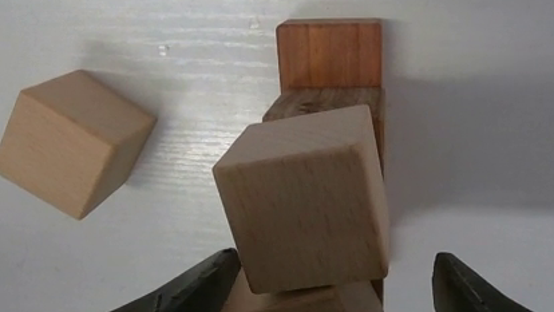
The estimated width of the tan cube at (72, 141) is 40 mm.
From where the picture was taken, the tan cube at (72, 141) is about 151 mm away.
